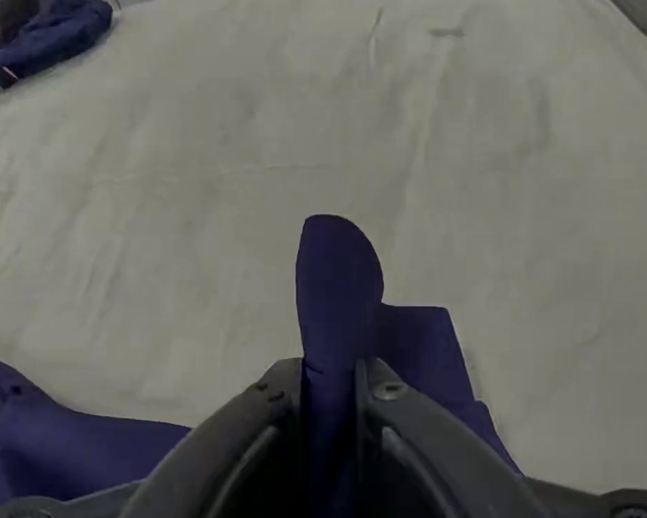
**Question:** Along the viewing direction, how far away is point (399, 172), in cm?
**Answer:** Approximately 27.8 centimeters.

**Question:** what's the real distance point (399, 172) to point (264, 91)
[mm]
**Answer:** 174 millimeters or so.

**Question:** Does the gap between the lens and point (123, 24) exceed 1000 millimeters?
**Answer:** No

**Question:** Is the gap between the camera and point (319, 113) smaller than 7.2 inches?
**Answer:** No

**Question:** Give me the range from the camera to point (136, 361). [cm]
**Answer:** It's 22.9 centimeters away.

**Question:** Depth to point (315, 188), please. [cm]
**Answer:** 28.2 centimeters or so.

